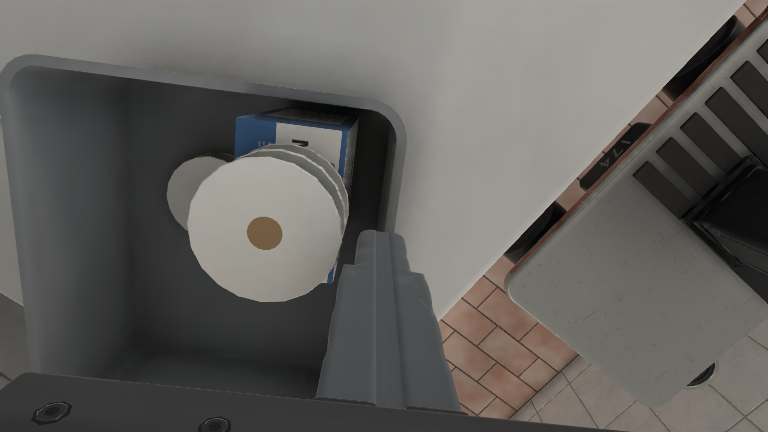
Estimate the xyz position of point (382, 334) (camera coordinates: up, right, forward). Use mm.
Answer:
(-33, 0, 118)

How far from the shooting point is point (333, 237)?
19.6 centimetres

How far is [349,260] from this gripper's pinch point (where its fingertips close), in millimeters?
188

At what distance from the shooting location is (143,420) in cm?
6.5

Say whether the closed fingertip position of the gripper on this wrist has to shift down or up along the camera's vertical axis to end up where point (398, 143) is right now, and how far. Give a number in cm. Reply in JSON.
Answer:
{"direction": "up", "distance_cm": 6.0}

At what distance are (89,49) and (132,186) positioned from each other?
4.39 inches

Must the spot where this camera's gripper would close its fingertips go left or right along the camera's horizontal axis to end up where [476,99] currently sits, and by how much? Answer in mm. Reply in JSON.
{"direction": "right", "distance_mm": 79}

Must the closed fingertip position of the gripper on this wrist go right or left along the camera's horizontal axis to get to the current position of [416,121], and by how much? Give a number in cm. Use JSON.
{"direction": "right", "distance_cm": 3.0}

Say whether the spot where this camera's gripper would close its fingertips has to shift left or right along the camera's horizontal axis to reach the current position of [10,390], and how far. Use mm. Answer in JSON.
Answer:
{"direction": "left", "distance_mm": 56}

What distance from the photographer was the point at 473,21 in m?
0.34

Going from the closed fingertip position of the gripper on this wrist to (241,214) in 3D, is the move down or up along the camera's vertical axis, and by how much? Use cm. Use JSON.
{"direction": "up", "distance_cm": 1.9}

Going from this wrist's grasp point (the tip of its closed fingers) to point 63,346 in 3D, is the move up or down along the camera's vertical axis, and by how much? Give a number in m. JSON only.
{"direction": "down", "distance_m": 0.074}

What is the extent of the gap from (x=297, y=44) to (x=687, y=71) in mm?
576

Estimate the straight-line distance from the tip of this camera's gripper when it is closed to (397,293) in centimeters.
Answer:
6.7

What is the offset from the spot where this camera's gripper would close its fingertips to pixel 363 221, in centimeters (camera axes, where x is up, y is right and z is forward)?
(1.4, -1.6, 17.4)

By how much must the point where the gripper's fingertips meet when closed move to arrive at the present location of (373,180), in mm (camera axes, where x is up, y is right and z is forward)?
(49, -7, 163)

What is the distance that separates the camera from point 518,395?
4.838 ft

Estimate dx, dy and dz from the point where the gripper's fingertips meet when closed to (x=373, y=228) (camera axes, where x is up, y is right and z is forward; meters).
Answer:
(0.008, -0.007, 0.174)

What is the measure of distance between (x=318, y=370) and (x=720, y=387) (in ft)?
3.54

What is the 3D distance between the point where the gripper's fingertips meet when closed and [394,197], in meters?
0.06
